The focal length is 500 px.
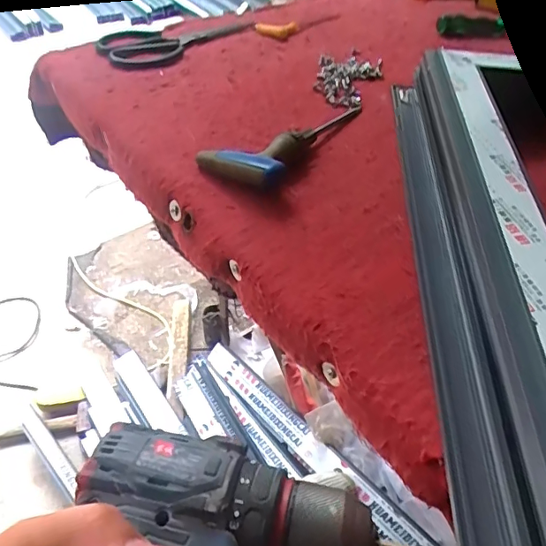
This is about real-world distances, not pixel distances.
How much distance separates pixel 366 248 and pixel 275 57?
1.280ft

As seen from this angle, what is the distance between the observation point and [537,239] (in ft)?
1.051

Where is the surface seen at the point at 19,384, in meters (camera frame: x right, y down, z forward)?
(-0.648, 0.286, 1.274)

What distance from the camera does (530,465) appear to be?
0.761 ft

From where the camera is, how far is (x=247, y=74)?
0.643 metres

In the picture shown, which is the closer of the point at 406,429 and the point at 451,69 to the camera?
the point at 406,429

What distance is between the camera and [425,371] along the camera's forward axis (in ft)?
1.046

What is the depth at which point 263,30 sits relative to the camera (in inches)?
27.85

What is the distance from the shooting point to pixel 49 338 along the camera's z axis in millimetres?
1351

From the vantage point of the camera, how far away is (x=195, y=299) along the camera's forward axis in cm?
148.6

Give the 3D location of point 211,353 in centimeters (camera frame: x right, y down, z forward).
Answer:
(-15.3, 20.1, 123.7)

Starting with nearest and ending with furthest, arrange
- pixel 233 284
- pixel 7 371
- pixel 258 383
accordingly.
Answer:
pixel 233 284
pixel 258 383
pixel 7 371

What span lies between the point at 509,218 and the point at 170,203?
28.1cm

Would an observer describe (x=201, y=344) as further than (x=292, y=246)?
Yes

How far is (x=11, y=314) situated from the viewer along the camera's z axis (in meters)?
1.389

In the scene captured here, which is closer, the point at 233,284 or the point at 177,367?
the point at 233,284

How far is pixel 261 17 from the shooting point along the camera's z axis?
83.1 centimetres

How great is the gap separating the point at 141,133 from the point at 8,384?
1025mm

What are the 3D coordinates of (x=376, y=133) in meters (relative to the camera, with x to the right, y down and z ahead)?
(0.112, -0.151, 0.538)

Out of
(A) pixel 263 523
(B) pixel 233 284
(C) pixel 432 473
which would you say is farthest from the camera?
(B) pixel 233 284

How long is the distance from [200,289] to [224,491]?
4.232ft

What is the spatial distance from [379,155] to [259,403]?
762mm

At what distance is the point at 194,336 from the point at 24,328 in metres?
0.492
